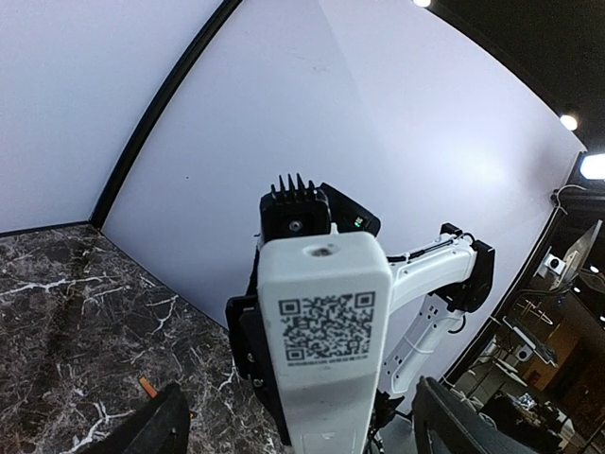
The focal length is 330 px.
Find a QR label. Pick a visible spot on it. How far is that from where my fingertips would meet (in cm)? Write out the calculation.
Where the fingertips would meet: pixel (302, 400), depth ≈ 9.2 cm
QR label: pixel (328, 328), depth ≈ 8.5 cm
Forward = object depth - fingertip depth = 8.5 - 9.2 = -0.7 cm
Right of the fingertips ≈ 0.7 cm
Down from the fingertips ≈ -2.7 cm
Total distance = √(forward² + right² + down²) = √((-0.7)² + 0.7² + (-2.7)²) = 2.9 cm
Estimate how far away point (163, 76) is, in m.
0.70
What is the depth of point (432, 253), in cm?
40.3
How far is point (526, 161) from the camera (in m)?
0.67
